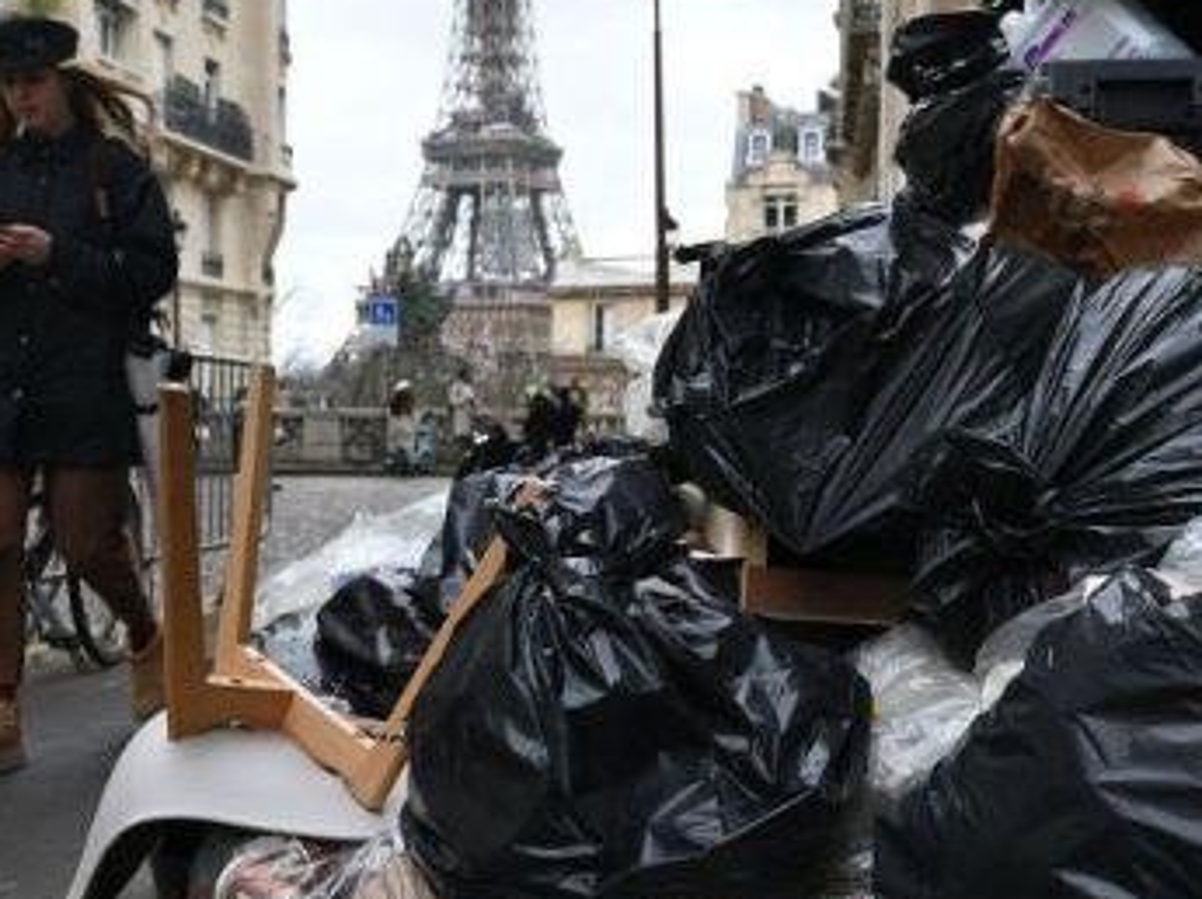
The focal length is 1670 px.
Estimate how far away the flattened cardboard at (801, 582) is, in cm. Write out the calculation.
Edge pixels: (701, 530), (906, 610)
True size ≈ 33.2 cm
Size in the image = √((906 - 701)² + (610 - 530)²) = 220 px
Depth = focal length × true size / size in the image = 1670 × 33.2 / 220 = 252.0 cm
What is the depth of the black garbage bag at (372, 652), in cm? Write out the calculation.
Edge pixels: (379, 568), (379, 719)
True size ≈ 25.3 cm
Size in the image = 719 - 568 = 151 px
Depth = focal length × true size / size in the image = 1670 × 25.3 / 151 = 279.8 cm
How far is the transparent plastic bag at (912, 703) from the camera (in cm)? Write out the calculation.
Edge pixels: (895, 626), (894, 797)
True size ≈ 22.6 cm
Size in the image = √((895 - 894)² + (797 - 626)²) = 171 px
Depth = focal length × true size / size in the image = 1670 × 22.6 / 171 = 220.7 cm
